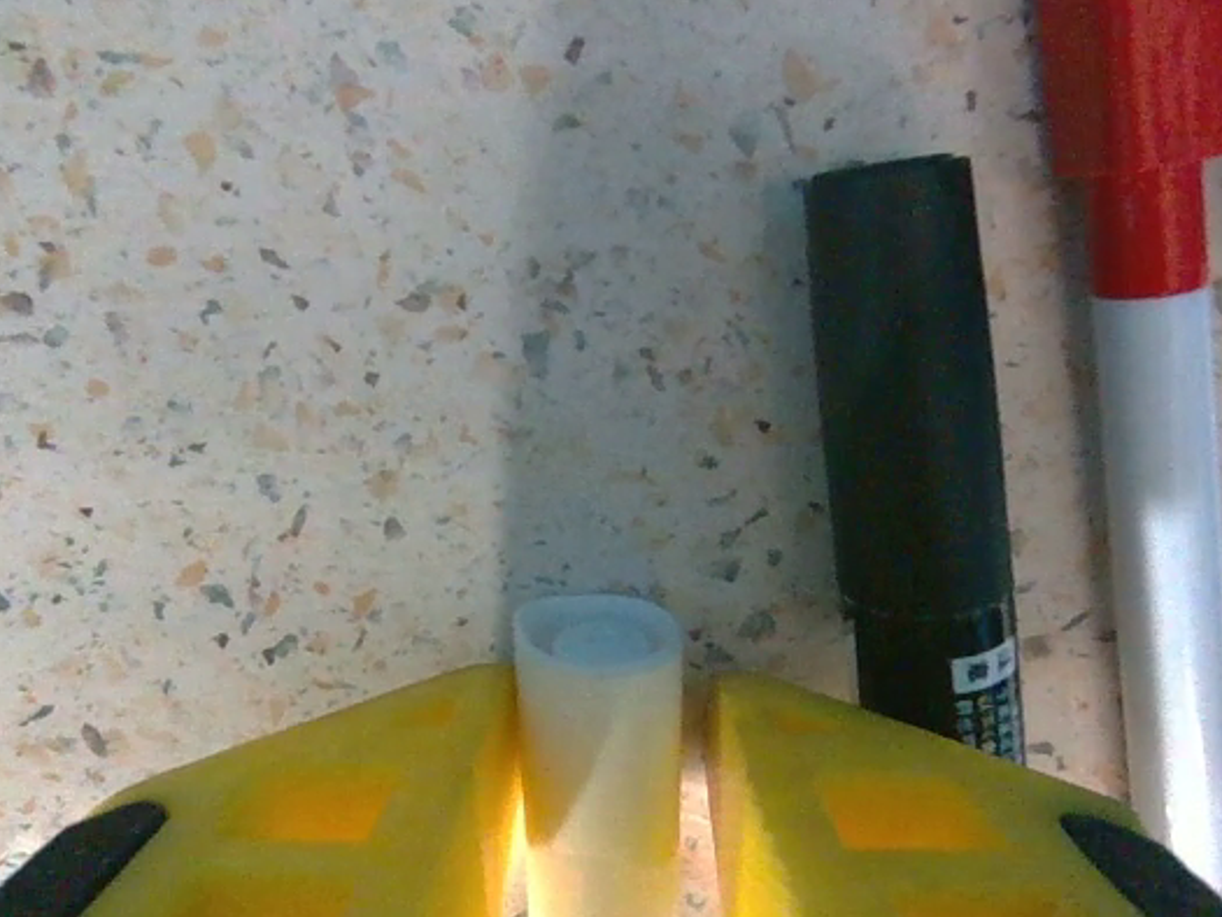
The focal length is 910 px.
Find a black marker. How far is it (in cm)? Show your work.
Position in the image: (911, 457)
Edge pixels: (827, 473), (1001, 456)
Size in pixels = √((1001 − 827)² + (473 − 456)²) = 175 px
Physical size ≈ 1.5 cm
Distance = focal length × physical size ÷ size in pixels = 910 × 1.5 ÷ 175 = 7.8 cm
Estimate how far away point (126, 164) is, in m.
0.081
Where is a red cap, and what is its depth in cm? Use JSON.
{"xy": [1125, 26], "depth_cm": 7.0}
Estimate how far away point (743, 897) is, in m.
0.071
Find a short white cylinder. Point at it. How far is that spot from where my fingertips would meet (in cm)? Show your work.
Where the fingertips would meet: pixel (608, 717), depth ≈ 9.3 cm
Short white cylinder: pixel (597, 759), depth ≈ 8.2 cm
Forward = object depth − fingertip depth = 8.2 − 9.3 = -1.1 cm
Right of the fingertips ≈ -0.1 cm
Down from the fingertips ≈ 0.0 cm
Total distance = √(forward² + right² + down²) = √((-1.1)² + (-0.1)² + 0.0²) = 1.1 cm
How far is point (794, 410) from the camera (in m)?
0.087
